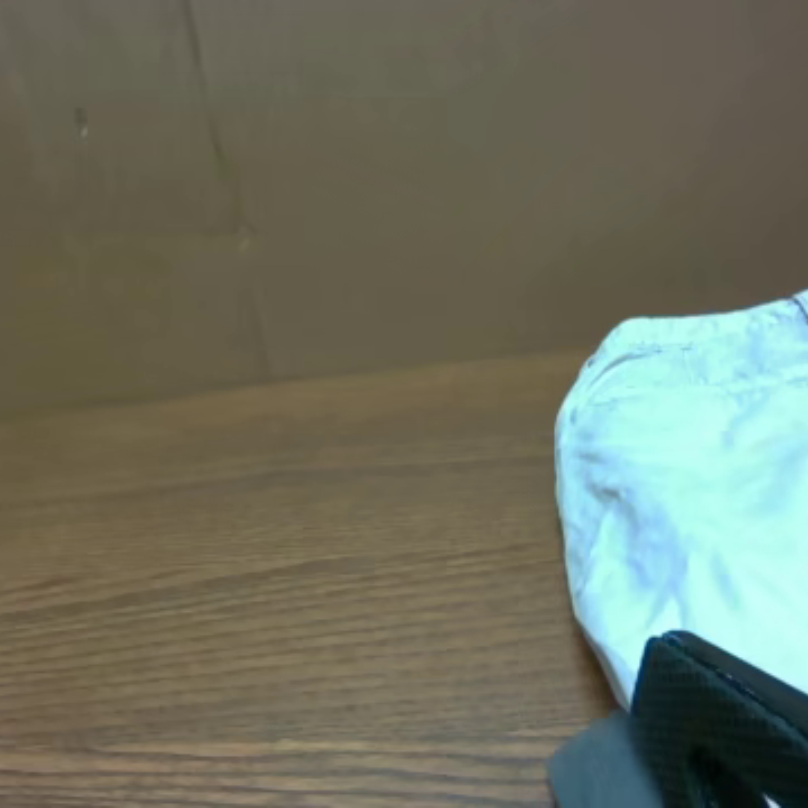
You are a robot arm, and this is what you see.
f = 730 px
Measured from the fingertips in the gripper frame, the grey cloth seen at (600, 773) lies one hundred five millimetres right, one hundred fifty-one millimetres down and one hundred four millimetres forward.
